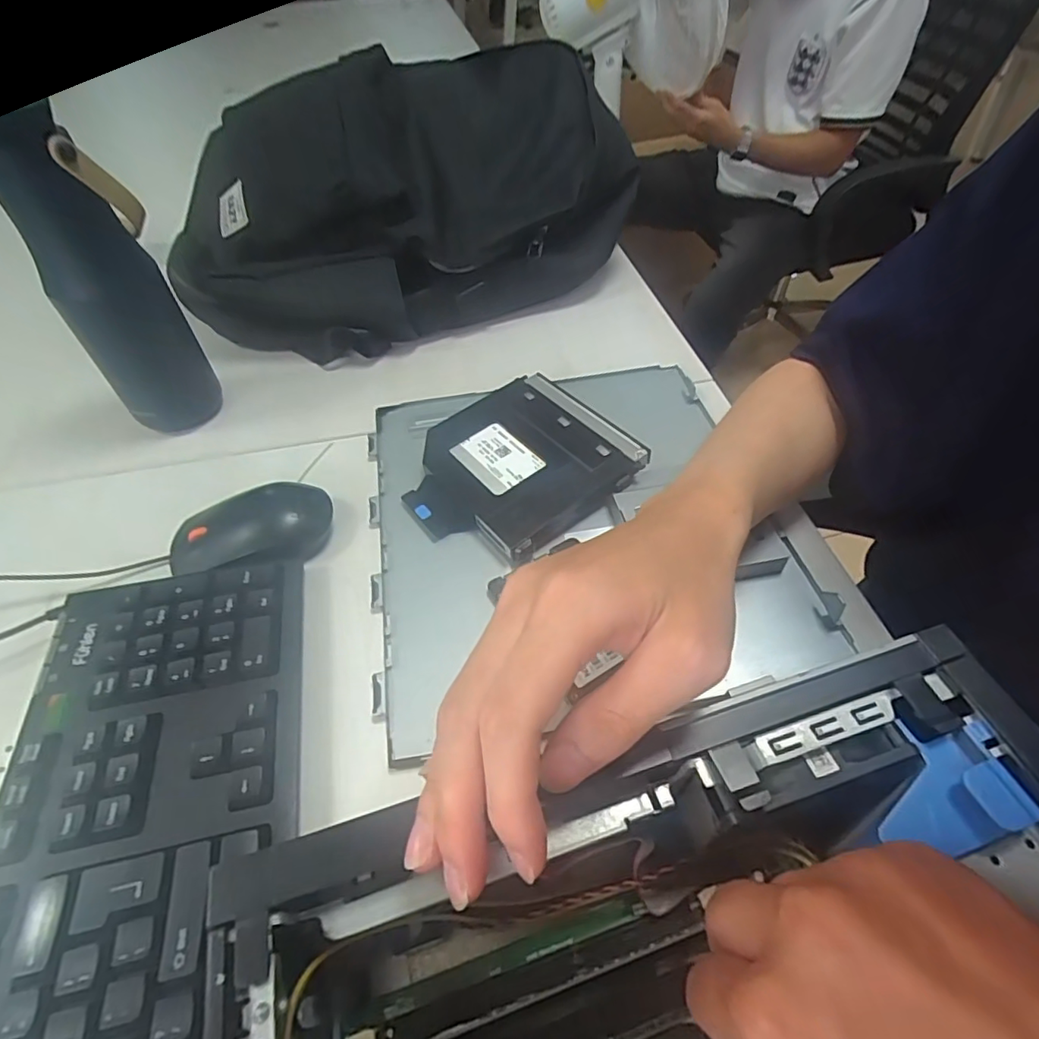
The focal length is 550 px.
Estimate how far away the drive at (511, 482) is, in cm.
40.2
